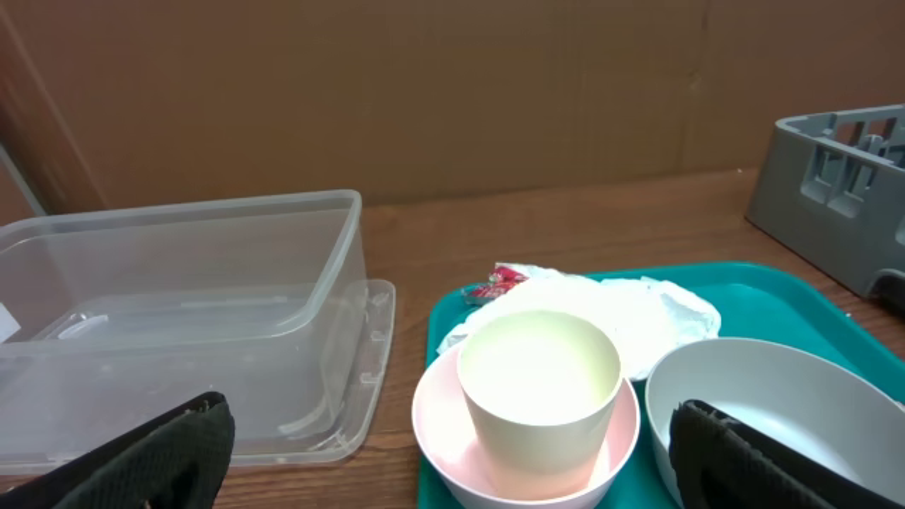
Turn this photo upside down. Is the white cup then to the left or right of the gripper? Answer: left
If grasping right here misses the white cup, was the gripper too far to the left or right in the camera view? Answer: left
